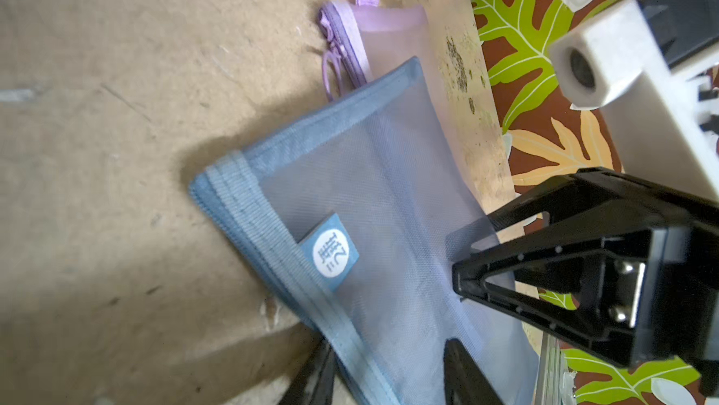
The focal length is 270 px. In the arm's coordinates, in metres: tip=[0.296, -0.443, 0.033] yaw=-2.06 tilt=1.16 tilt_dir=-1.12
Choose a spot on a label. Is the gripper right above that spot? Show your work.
Label: at (330, 253)
Where the gripper would land: (366, 353)
Error right in the picture ~ -0.017 m
Error up in the picture ~ 0.033 m
Picture right, in the arm's axes = (cos(yaw), sin(yaw)) = (cos(-2.06), sin(-2.06)) = (-0.470, -0.883)
Picture up, in the arm's axes = (-sin(yaw), cos(yaw)) = (0.883, -0.470)
Move = error right * picture right + error up * picture up = -0.017 * (-0.470, -0.883) + 0.033 * (0.883, -0.470) = (0.037, 0.000) m
New position = tip + move = (0.296, -0.443) + (0.037, 0.000) = (0.333, -0.443) m
Length of the move = sqrt(0.037**2 + 0.000**2) = 0.037 m
Lined up (within 0.02 m)? 0.037 >= 0.02, so no
